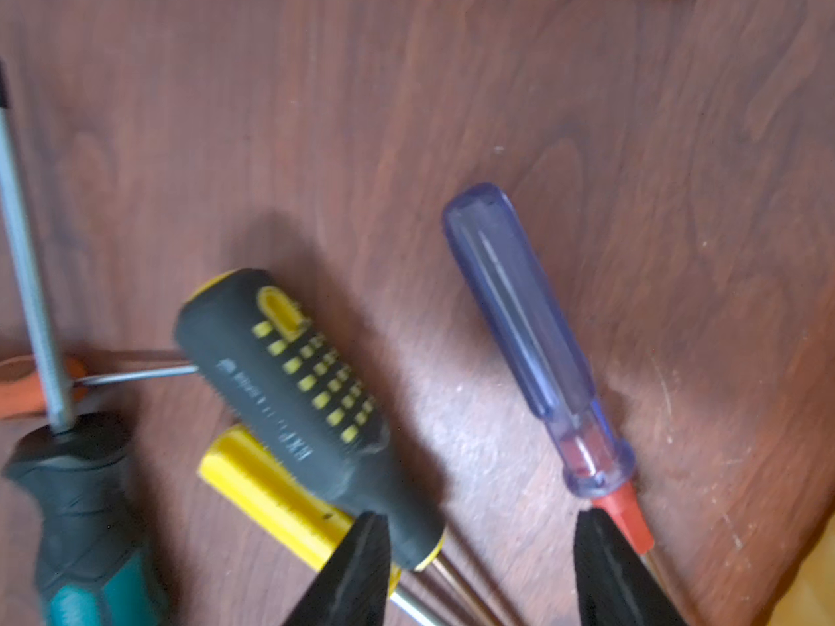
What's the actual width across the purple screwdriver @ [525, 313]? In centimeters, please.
1.9

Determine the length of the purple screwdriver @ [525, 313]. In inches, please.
4.2

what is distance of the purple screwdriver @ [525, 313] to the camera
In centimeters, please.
11.4

